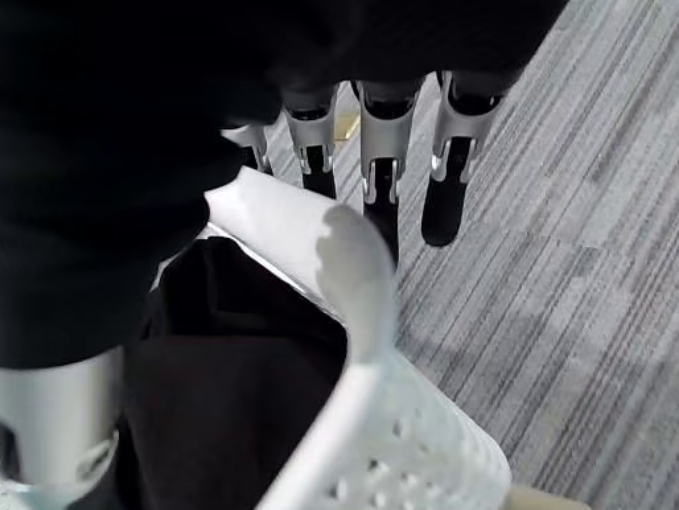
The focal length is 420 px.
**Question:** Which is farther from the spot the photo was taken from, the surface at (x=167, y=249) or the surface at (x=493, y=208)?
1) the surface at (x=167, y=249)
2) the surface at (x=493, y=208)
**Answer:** 2

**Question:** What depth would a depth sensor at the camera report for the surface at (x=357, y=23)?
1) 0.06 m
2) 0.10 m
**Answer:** 1

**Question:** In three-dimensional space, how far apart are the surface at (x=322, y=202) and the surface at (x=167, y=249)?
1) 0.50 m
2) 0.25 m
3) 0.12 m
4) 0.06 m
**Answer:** 4

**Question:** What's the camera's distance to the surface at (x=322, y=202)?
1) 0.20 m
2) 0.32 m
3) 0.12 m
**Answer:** 3

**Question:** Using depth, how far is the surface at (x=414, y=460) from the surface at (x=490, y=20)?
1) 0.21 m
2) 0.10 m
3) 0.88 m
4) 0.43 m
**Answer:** 2

